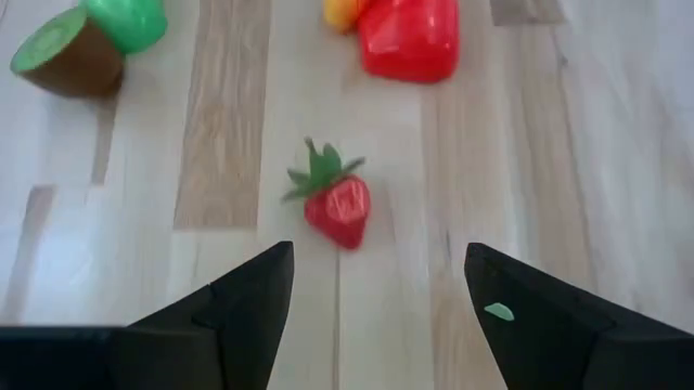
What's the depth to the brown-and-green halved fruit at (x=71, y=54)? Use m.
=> Roughly 0.176 m.
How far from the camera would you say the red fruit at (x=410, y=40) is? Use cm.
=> Depth: 17.8 cm.
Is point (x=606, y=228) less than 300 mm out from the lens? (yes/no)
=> yes
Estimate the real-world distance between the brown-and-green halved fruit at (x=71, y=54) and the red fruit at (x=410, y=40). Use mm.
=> Straight line: 171 mm.
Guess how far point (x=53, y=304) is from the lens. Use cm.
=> Close to 18.3 cm.
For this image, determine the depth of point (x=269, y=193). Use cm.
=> Estimated at 18.8 cm.
